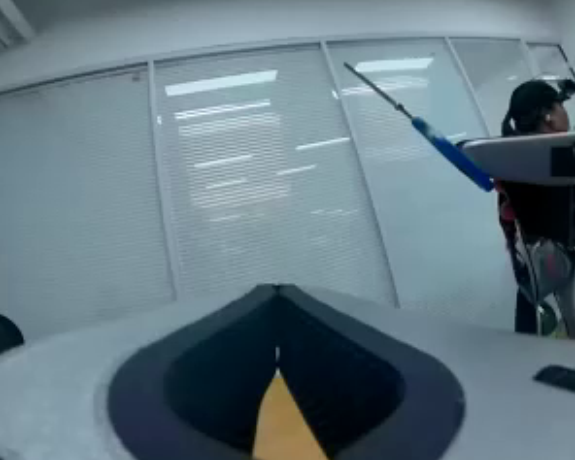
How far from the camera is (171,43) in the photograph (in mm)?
1367

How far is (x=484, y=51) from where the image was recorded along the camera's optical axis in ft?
5.879

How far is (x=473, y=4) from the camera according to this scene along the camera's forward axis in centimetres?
178.7

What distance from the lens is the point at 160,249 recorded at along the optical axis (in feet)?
4.593

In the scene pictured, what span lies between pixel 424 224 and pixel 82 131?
1.984 m

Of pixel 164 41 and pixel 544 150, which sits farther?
pixel 164 41

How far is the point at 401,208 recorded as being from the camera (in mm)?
1621

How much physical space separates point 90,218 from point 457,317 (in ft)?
6.917

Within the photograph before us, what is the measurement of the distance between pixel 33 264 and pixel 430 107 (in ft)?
8.144

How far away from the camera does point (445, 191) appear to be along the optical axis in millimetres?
1684

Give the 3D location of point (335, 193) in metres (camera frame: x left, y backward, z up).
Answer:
(-0.255, -1.556, 0.191)

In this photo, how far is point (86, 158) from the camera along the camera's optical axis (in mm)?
1317

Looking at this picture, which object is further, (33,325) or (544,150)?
(33,325)

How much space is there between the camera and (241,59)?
1.463m

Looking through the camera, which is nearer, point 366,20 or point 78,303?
point 78,303

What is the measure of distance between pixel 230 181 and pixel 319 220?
50.3cm

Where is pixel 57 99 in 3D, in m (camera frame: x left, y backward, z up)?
(1.312, -1.267, 0.659)

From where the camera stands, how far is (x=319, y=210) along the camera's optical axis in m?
1.541

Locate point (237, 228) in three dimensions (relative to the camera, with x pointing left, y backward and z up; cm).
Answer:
(24.5, -146.6, 0.5)

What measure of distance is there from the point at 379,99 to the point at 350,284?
1.083 m

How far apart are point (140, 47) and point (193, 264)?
4.124ft
